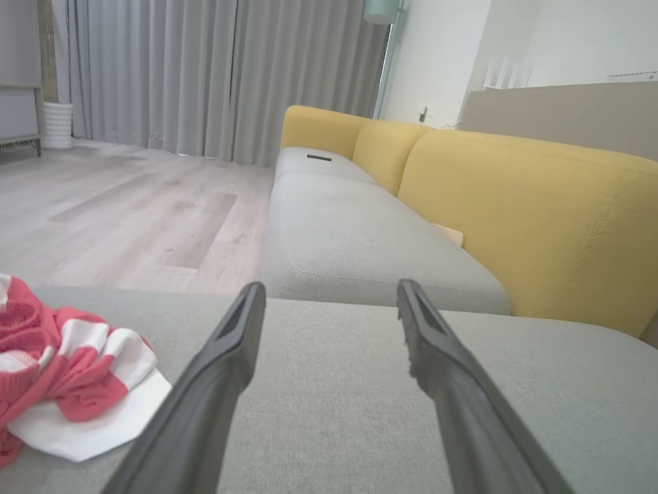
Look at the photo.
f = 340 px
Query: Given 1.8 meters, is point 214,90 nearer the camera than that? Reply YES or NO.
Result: NO.
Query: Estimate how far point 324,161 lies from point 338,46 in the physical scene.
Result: ~2.04 meters.
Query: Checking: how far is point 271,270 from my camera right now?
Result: ~0.76 meters.
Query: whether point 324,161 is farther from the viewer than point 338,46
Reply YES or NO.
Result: NO.
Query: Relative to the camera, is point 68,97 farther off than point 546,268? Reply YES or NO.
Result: YES.
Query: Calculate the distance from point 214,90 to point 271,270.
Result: ~3.28 meters.
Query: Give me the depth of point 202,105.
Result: ~3.45 meters.
